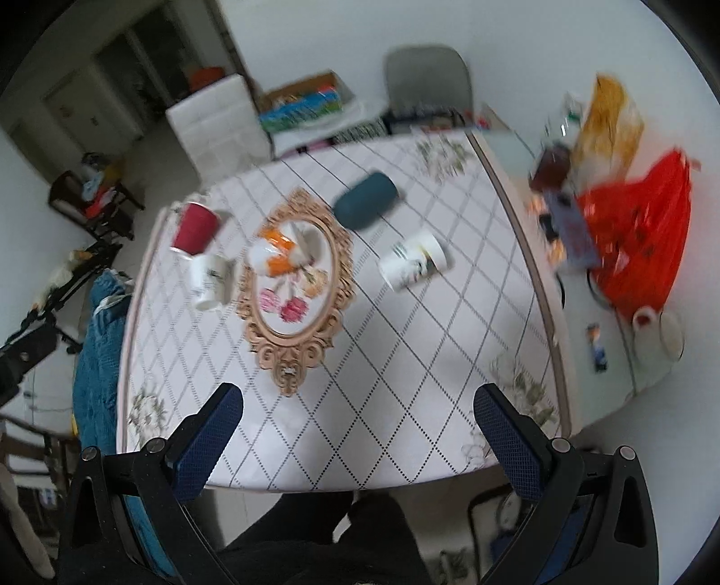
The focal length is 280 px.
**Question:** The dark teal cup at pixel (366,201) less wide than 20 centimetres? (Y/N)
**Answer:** Y

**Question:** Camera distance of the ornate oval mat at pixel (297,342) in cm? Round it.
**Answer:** around 41 centimetres

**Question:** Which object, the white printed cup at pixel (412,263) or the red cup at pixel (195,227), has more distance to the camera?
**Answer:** the red cup

